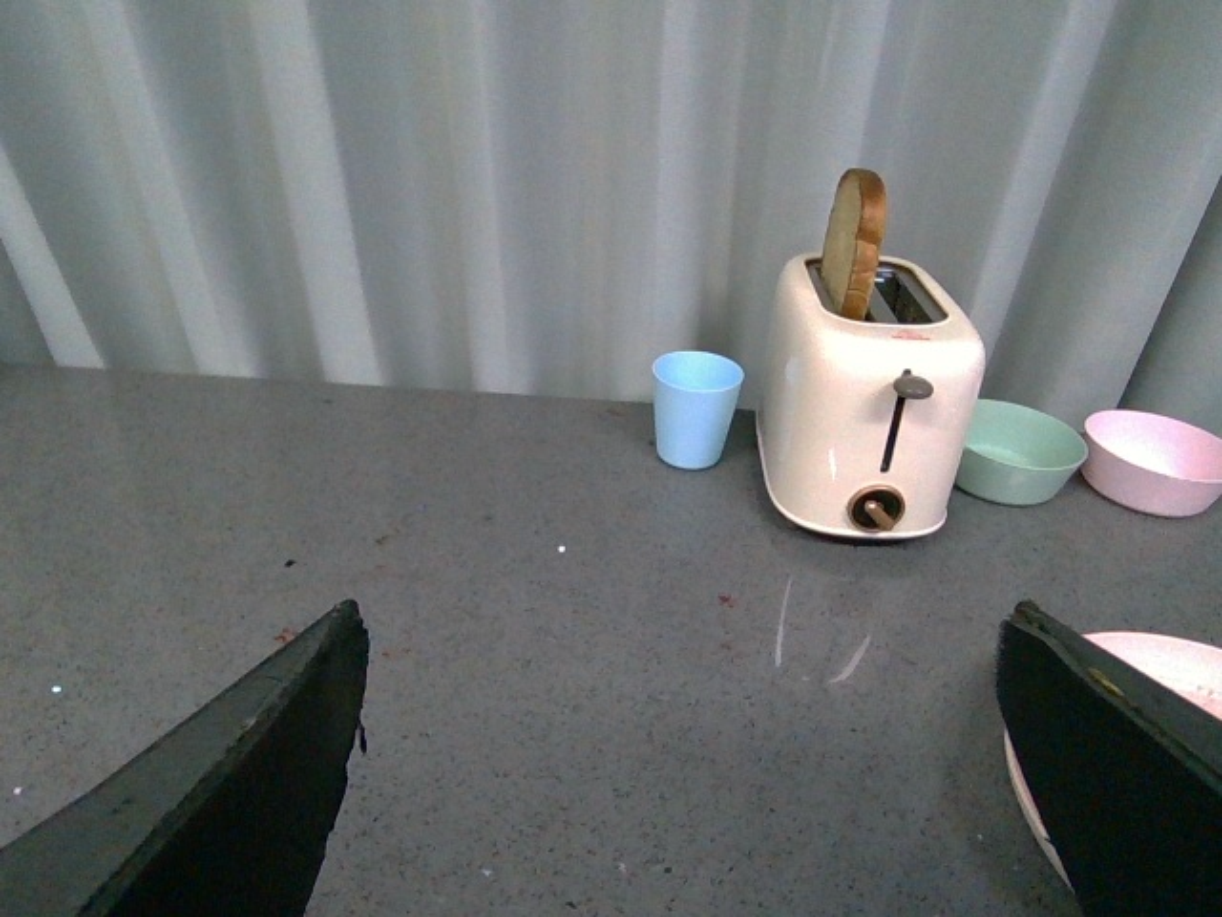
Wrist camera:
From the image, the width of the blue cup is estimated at 66mm.
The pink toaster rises 165mm from the table.
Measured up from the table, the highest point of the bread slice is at 244mm.
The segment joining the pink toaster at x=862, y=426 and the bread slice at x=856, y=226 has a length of 141mm.
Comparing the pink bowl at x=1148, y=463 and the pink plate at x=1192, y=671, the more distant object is the pink bowl.
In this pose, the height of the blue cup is 82mm.
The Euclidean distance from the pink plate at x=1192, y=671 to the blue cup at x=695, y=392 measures 373mm.
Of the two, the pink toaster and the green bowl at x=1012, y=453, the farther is the green bowl.
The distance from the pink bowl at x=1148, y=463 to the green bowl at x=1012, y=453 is 120mm.
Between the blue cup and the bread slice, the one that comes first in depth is the bread slice.
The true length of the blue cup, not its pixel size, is 106mm.
